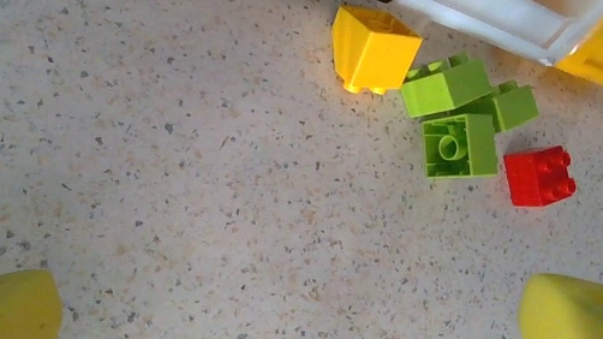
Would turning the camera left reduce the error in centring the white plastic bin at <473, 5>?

no

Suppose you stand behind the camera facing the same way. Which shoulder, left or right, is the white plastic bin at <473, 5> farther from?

left

